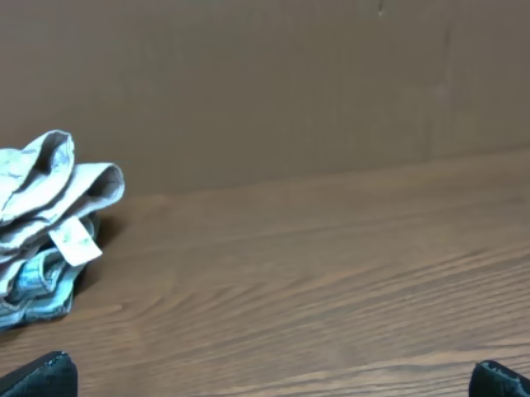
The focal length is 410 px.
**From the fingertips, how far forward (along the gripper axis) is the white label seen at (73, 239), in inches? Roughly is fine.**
Around 11 inches

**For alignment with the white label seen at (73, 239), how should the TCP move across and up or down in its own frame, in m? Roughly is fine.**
0.20 metres to the left, then 0.11 metres down

